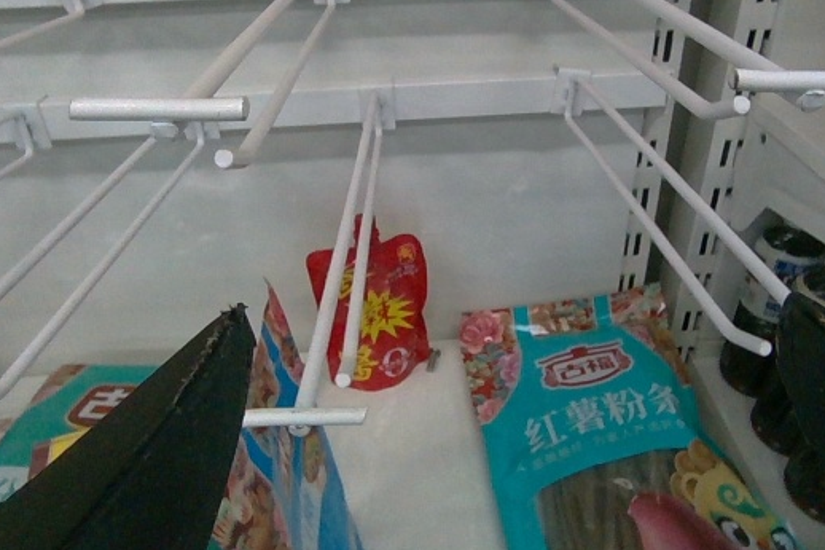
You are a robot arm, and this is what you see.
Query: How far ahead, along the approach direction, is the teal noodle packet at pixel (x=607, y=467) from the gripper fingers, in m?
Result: 0.217 m.
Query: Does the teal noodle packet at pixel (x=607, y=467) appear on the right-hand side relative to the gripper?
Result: Yes.
